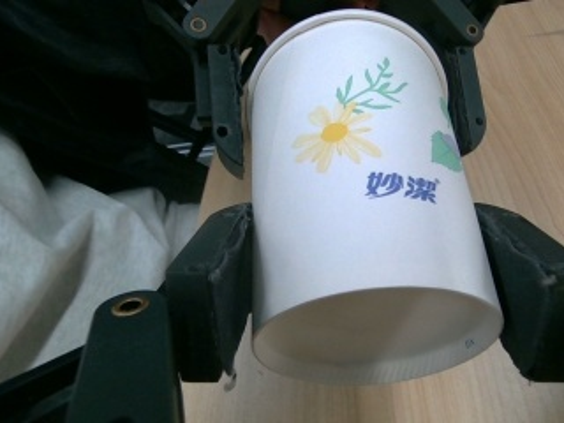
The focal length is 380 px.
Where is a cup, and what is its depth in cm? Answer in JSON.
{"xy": [367, 212], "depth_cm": 7.1}
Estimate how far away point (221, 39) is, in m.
0.123
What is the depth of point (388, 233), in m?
0.069
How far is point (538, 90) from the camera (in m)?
0.320
